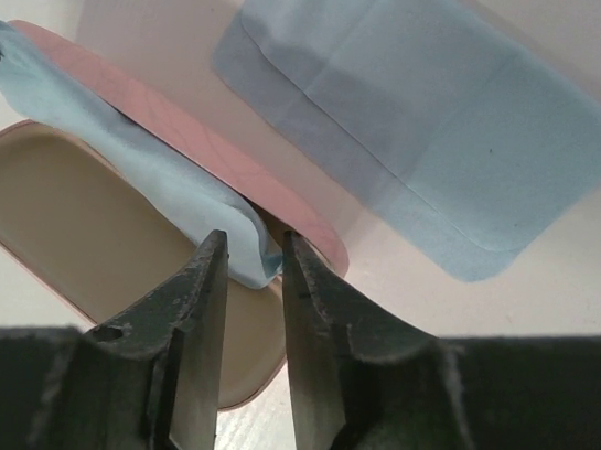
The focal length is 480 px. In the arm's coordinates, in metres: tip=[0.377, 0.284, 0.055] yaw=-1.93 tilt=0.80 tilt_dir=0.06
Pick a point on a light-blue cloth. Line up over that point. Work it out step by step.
Light-blue cloth: pixel (468, 143)
Going straight down, the gripper lands at: (257, 237)
Error right in the picture: about 0.061 m
Error up in the picture: about 0.028 m
Picture right, in the arm's axes = (cos(yaw), sin(yaw)) = (cos(-1.93), sin(-1.93)) = (-0.352, -0.936)
Picture up, in the arm's axes = (-sin(yaw), cos(yaw)) = (0.936, -0.352)
Move = error right * picture right + error up * picture up = 0.061 * (-0.352, -0.936) + 0.028 * (0.936, -0.352) = (0.005, -0.067) m
Goal = tip + move = (0.377, 0.284) + (0.005, -0.067) = (0.382, 0.217) m
Length of the move = sqrt(0.005^2 + (-0.067)^2) = 0.067 m
Lined up to begin with (within 0.02 m)? 0.067 >= 0.02, so no
